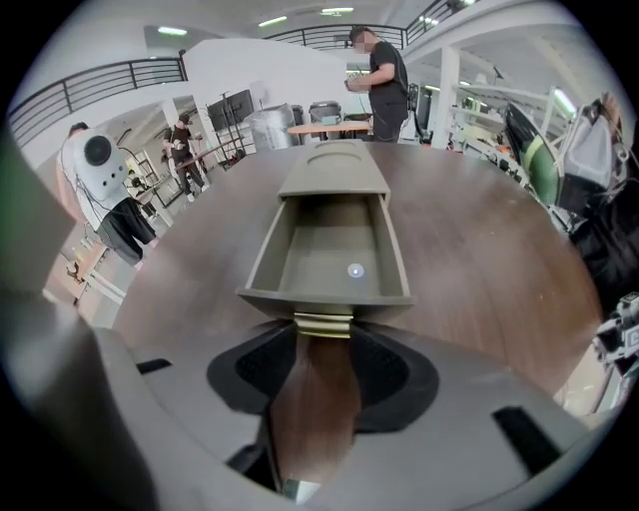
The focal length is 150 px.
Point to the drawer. (x=328, y=262)
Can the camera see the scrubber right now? no
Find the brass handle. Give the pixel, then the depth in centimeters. (x=322, y=324), 9.7 centimeters
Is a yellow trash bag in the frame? no
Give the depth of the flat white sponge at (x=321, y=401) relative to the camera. I can't see the flat white sponge here.
